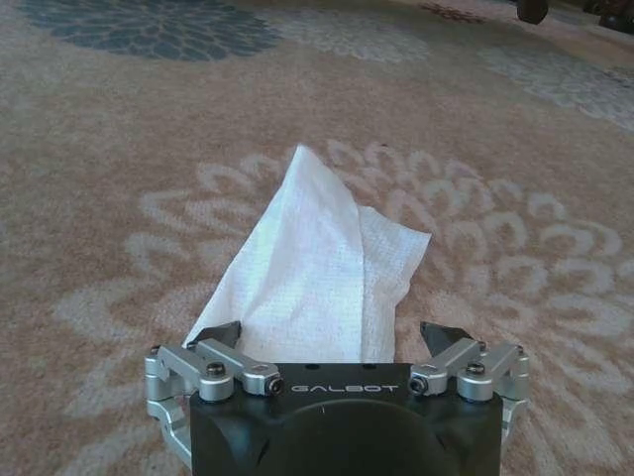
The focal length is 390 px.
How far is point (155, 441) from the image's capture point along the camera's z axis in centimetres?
16.6

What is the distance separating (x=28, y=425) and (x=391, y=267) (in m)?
0.21

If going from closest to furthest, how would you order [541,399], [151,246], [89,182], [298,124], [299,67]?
[541,399] → [151,246] → [89,182] → [298,124] → [299,67]

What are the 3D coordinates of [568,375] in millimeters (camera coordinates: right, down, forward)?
(153, 81, 231)

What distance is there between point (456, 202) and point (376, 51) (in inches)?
17.52

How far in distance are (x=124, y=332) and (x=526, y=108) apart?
0.63m

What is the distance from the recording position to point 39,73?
0.40m

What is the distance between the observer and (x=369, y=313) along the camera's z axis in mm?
228

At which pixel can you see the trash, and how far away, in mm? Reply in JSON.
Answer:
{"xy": [312, 263], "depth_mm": 247}

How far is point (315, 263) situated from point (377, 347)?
0.213ft

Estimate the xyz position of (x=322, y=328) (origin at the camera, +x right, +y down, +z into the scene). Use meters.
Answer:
(0.005, 0.049, 0.215)

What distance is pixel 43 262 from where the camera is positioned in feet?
0.74

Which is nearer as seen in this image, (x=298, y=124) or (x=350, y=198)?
(x=350, y=198)

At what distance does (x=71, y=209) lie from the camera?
0.860ft

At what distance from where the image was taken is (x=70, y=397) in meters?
0.17

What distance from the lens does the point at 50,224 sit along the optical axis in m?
0.25

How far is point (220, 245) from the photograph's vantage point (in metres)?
0.26
